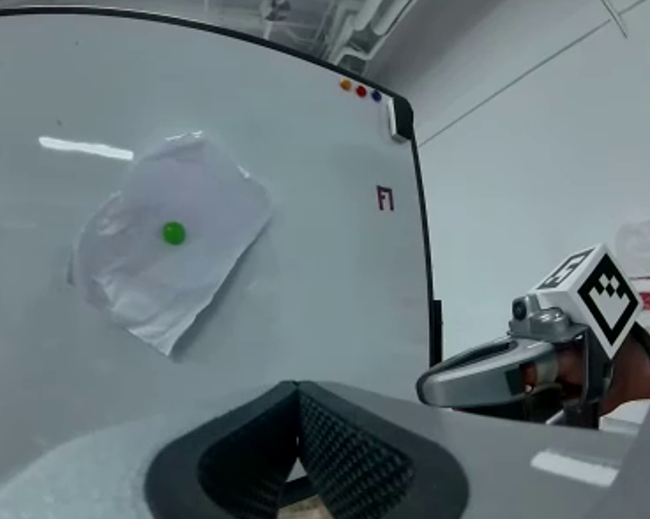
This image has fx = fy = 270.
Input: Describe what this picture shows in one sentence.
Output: A gripper's black fingers point toward a whiteboard with a crumpled white sheet held on by a green magnet, while another gripper with a black-and-white marker cube is held by a hand at the right.
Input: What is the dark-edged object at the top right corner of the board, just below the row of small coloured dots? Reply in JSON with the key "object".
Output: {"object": "whiteboard eraser"}
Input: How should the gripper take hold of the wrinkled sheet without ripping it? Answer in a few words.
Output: Pinch a loose edge gently.
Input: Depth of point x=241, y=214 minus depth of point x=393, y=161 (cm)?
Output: -24.6 centimetres
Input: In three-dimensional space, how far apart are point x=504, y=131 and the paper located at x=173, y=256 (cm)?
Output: 180.1 centimetres
